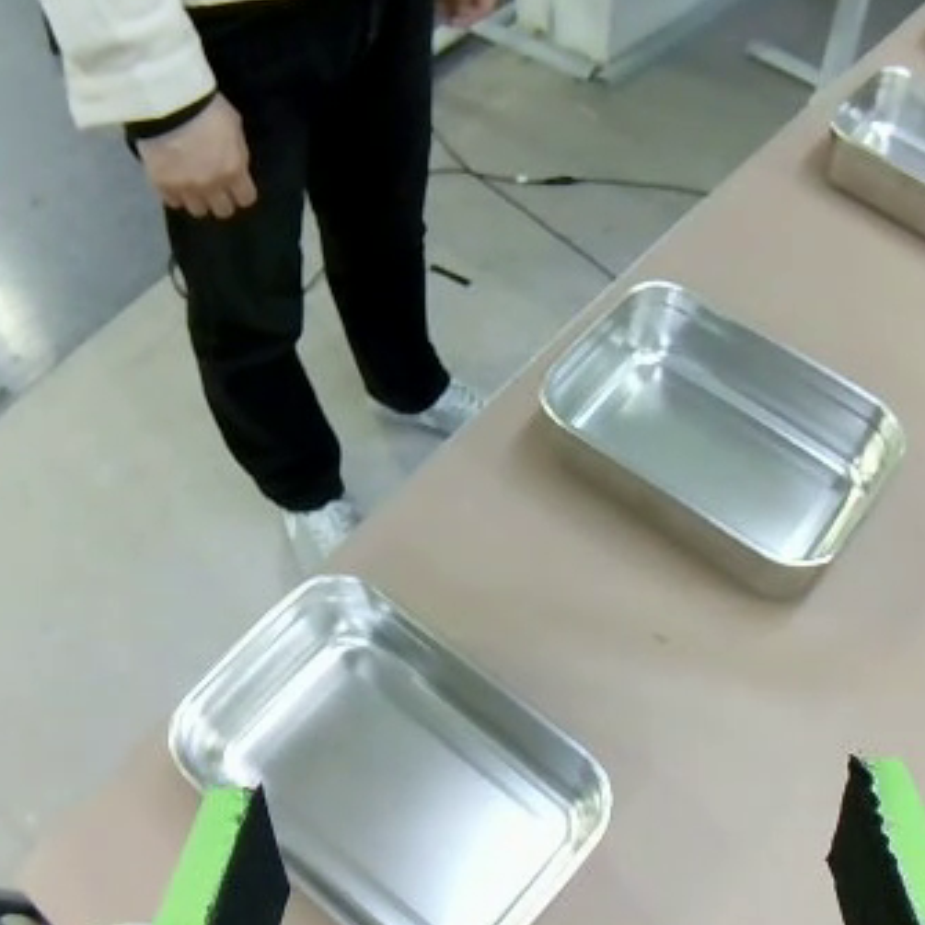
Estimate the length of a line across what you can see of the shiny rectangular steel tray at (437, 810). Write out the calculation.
Real size: about 18.7 cm
Edge pixels: (244, 641), (543, 911)
Size in pixels = sqrt((543 - 244)^2 + (911 - 641)^2) = 403 px
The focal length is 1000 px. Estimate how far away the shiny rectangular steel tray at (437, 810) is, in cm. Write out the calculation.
Distance = focal length * real size / size in pixels = 1000 * 18.7 / 403 = 46.4 cm
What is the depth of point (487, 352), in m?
1.787
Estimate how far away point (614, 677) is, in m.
0.511
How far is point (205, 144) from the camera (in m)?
0.794
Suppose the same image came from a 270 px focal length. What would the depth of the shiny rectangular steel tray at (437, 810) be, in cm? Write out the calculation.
Distance = focal length * real size / size in pixels = 270 * 18.7 / 403 = 12.5 cm
